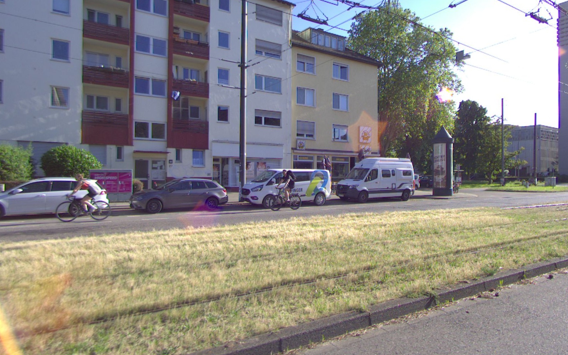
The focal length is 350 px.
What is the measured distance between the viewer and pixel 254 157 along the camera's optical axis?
2897cm

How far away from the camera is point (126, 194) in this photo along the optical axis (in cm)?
1944

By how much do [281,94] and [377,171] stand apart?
11.4 metres

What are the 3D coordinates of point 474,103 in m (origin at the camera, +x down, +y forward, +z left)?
(-14.05, 68.02, -37.78)

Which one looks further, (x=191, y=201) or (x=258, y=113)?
(x=258, y=113)

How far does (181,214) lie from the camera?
13469 millimetres

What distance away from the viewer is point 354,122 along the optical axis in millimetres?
34493

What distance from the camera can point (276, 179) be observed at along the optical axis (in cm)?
1868

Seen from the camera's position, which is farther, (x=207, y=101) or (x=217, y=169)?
(x=217, y=169)

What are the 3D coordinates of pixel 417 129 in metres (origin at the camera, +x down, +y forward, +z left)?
(-7.05, 53.05, -20.38)

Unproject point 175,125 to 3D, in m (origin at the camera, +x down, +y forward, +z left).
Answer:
(-3.59, 25.49, 7.69)

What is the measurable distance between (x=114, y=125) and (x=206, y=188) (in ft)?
34.4

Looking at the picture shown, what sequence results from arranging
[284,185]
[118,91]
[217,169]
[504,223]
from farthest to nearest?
[217,169]
[118,91]
[284,185]
[504,223]

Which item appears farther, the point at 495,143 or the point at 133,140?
the point at 495,143

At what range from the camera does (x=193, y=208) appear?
54.9 feet

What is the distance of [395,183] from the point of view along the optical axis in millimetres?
23432

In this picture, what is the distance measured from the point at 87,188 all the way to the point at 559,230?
1444cm

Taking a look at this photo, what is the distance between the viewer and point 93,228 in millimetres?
9943

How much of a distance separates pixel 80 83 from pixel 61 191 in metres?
11.3

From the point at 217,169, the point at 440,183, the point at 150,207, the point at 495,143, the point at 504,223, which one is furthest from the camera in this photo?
the point at 495,143

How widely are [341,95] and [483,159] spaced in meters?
32.8

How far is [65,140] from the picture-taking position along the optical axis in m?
22.3

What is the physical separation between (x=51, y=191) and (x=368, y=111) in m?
28.5
